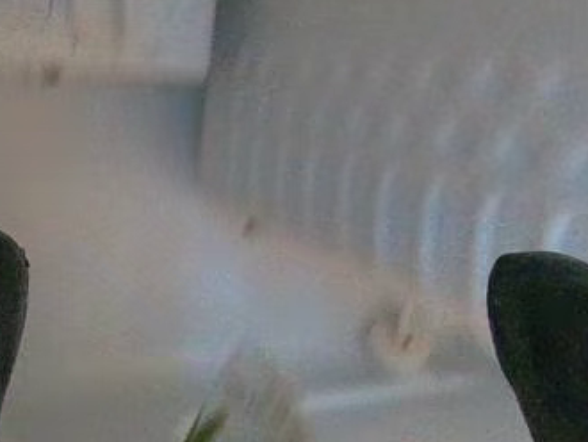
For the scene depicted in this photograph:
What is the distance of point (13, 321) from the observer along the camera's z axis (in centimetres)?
9.3

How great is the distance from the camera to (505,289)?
0.332 ft

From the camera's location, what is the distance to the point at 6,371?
0.305ft

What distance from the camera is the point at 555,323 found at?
8.9 centimetres
